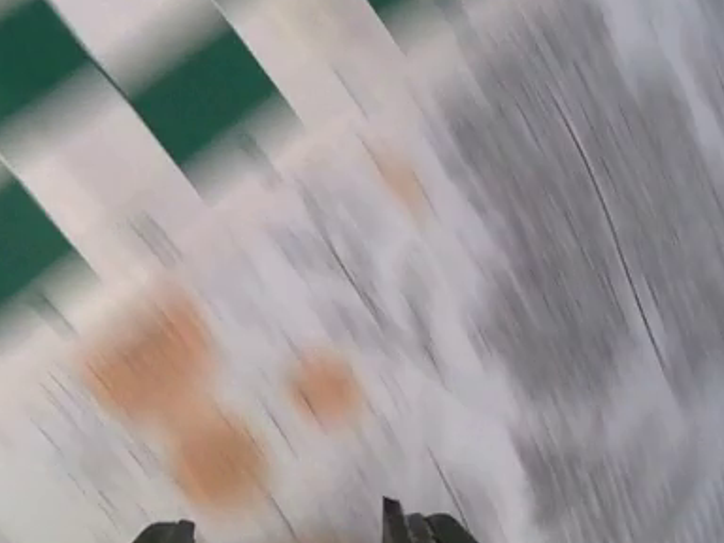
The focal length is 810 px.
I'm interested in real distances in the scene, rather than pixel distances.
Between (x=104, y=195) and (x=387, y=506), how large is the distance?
0.127 m

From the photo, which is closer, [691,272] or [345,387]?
[345,387]

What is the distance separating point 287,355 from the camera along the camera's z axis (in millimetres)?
242

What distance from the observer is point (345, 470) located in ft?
0.820

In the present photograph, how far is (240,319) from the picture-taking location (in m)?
0.238

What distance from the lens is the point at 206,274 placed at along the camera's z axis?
0.234m

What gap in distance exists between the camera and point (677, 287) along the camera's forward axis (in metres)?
0.274

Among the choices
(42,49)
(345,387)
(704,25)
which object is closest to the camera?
(42,49)

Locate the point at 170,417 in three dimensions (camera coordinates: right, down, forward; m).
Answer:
(-0.057, 0.043, 0.234)

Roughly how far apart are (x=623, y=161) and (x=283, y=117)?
11.0cm

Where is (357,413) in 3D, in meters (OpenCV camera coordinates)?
(-0.002, 0.044, 0.249)

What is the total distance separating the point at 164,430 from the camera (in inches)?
9.23

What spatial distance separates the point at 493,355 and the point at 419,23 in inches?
4.11

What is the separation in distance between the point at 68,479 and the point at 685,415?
19.9 centimetres

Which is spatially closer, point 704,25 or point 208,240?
point 208,240

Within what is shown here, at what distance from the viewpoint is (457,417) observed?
0.258 metres

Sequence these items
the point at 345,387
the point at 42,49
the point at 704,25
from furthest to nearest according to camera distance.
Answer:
the point at 704,25
the point at 345,387
the point at 42,49

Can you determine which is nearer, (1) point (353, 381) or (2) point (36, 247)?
(2) point (36, 247)

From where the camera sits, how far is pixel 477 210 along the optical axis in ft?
0.834

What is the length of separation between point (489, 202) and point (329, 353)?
0.223ft

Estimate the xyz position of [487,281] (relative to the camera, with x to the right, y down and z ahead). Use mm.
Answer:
(38, 3, 257)

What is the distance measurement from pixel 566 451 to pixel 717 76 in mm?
131

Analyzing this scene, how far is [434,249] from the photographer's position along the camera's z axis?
0.251 m
